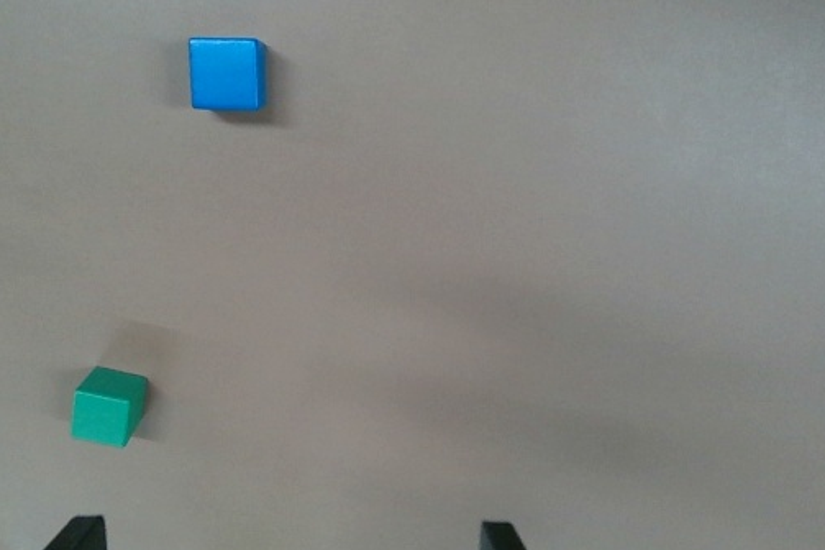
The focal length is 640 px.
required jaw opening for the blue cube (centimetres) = 5.8
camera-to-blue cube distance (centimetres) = 46.2
